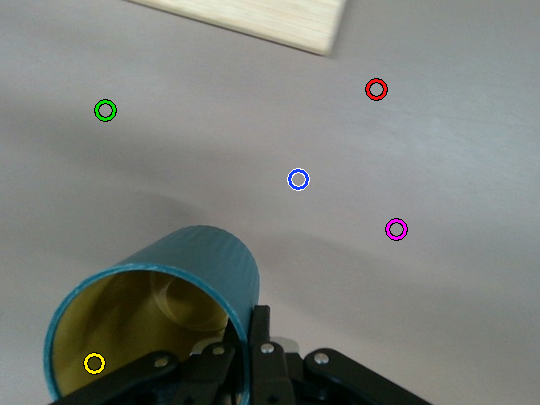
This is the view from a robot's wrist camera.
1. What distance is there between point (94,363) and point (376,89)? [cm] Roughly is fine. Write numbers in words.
Twenty-nine centimetres
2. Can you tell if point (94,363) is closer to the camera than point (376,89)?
Yes
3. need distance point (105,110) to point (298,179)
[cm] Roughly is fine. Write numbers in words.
Twenty centimetres
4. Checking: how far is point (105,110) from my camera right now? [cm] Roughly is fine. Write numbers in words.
Thirty-one centimetres
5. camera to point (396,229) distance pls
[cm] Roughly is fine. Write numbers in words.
Thirty-one centimetres
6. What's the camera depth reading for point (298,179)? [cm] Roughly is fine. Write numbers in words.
Thirty-one centimetres
